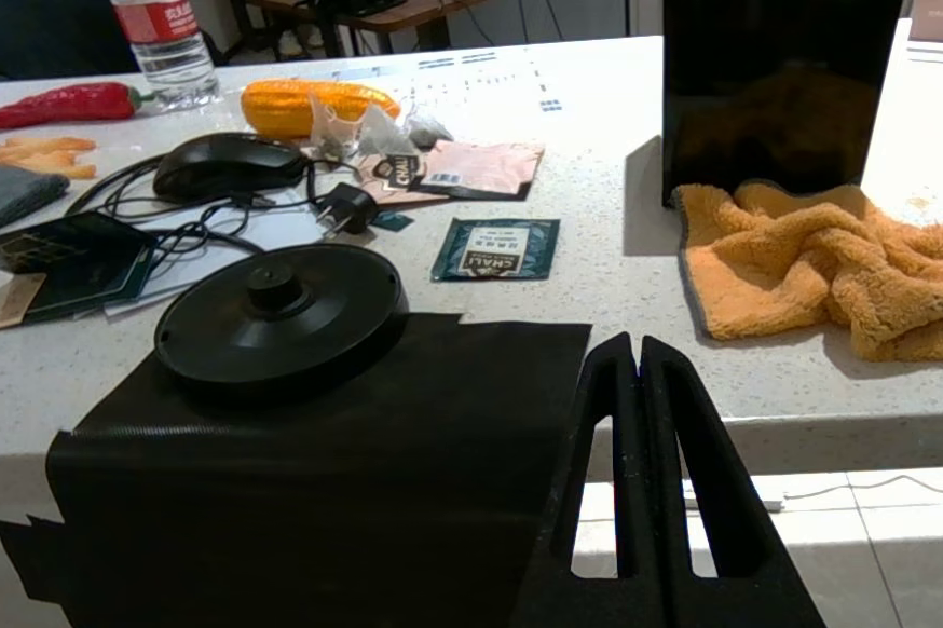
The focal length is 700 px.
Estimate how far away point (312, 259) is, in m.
0.42
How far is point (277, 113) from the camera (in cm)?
59.3
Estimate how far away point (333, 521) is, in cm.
33.5
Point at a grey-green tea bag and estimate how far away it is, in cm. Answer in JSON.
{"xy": [495, 246], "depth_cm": 45.0}
